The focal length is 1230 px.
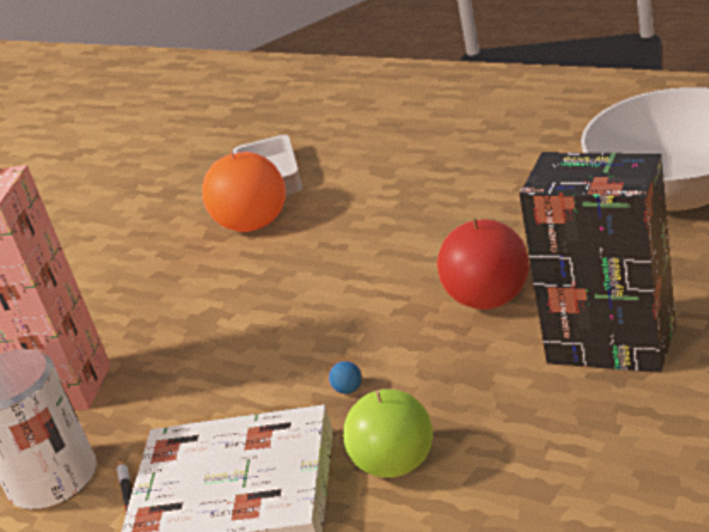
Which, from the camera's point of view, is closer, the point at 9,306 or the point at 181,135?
the point at 9,306

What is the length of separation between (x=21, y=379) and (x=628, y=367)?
471mm

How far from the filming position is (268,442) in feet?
3.130

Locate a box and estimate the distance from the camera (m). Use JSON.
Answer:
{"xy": [600, 260], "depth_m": 0.921}

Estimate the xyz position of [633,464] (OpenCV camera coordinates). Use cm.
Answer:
(20.3, 14.5, 88.6)

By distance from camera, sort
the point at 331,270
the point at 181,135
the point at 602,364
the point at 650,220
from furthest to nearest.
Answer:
the point at 181,135
the point at 331,270
the point at 602,364
the point at 650,220

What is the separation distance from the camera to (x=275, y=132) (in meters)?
1.473

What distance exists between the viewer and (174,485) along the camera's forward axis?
0.937 m

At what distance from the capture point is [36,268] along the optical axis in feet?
3.362

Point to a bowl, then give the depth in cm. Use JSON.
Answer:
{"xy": [687, 140], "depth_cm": 122.2}

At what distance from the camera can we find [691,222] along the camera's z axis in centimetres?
112.9

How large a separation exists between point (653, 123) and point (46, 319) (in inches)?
24.34

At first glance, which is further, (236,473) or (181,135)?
(181,135)

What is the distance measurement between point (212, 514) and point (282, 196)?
445 millimetres

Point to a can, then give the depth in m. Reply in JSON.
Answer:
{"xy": [28, 428], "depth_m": 0.946}

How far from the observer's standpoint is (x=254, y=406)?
1042mm

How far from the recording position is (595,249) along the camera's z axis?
918mm

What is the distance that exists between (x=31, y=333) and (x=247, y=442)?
0.221m

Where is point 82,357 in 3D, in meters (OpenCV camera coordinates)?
(-0.235, 0.079, 1.087)

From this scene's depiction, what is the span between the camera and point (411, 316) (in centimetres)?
110.1
